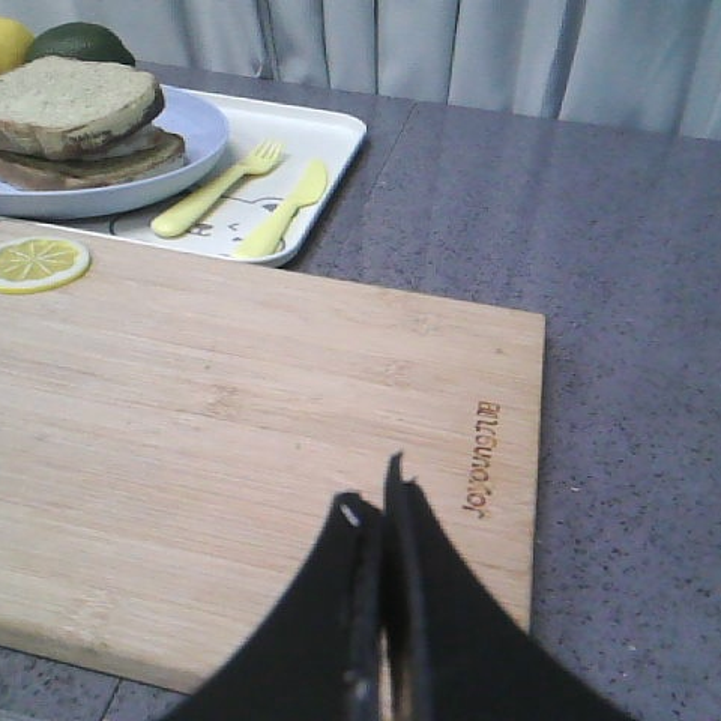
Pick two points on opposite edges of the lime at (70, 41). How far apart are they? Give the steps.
Physical span: about 6.9 cm
Endpoints: (35, 40), (122, 44)
Span in the image = sqrt((122 - 35)^2 + (44 - 40)^2) = 87 px
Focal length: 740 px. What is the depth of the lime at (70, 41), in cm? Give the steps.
Depth = focal length * physical span / span in the image = 740 * 6.9 / 87 = 58.7 cm
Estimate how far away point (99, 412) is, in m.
0.324
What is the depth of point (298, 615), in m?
0.079
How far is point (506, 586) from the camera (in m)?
0.266
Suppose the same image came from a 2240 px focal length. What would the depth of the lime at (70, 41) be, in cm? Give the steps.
Depth = focal length * physical span / span in the image = 2240 * 6.9 / 87 = 177.7 cm
